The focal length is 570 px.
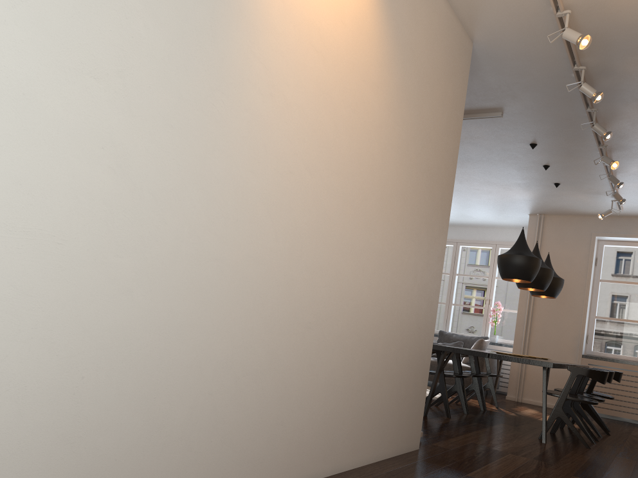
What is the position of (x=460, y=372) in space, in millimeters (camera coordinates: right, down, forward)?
(1517, 1432, 6016)

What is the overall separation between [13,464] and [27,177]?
28.0 inches

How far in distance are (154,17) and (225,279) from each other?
2.80 feet

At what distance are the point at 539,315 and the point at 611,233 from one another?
1494mm

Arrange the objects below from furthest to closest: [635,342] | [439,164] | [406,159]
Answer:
1. [635,342]
2. [439,164]
3. [406,159]

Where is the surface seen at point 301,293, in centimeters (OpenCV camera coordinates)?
(-8, 23, 241)

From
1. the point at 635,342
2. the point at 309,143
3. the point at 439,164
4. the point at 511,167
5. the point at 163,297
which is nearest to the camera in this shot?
the point at 163,297

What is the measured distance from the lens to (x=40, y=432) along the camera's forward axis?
56.4 inches

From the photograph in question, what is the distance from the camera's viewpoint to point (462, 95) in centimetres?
393

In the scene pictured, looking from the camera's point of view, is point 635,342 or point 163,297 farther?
point 635,342

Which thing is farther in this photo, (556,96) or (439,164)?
(556,96)

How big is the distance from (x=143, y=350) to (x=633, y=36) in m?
3.56

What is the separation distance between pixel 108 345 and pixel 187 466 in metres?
0.57

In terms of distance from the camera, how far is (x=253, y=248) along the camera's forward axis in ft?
6.99

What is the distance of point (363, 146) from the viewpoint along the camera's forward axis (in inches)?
110

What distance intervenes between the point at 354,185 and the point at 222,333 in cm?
108

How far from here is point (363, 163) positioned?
9.22 feet

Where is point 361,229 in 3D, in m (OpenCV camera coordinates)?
(0.21, -0.04, 2.83)

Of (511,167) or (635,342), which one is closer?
(511,167)

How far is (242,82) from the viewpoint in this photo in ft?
6.71

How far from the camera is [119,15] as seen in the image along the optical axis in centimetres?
161

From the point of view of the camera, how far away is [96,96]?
5.09 feet

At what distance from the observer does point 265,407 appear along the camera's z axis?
224 centimetres
